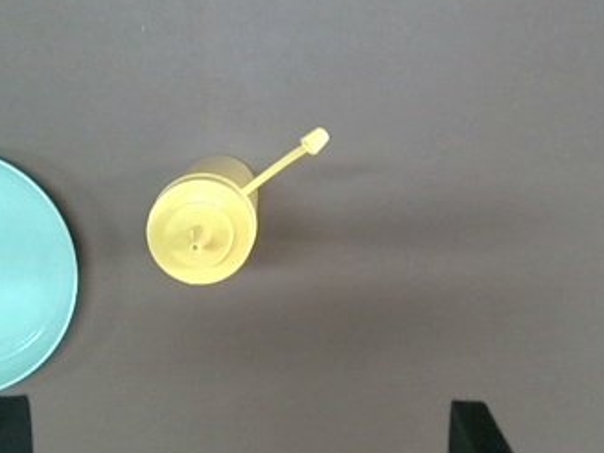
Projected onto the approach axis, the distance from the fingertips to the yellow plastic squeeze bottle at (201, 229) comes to twenty-three centimetres.
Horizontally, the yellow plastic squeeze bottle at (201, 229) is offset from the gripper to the left.
